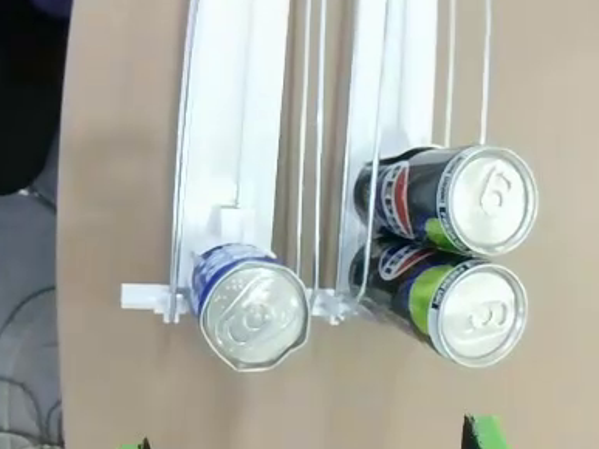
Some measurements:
> Is the surface at (370,344) nearer than 0.54 m to the camera or not?
Yes.
> Work out how far the surface at (251,342) is from the camera's viewpoint. Tell me briefly.
0.249 m.
> Taking depth into account, what's the distance between the surface at (251,342) and the blue can at (249,308)? Tell me briefly.
0.016 m or so.
> which is nearer, the blue can at (249,308) or the surface at (195,338)
Answer in a sentence.
The blue can at (249,308) is closer.
> Depth-wise, which is further back, the surface at (115,147) or the surface at (434,212)? Answer in a sentence.
The more distant is the surface at (115,147).
> Tell me the distance from the camera to the surface at (183,44). Tell me briefly.
About 0.367 m.
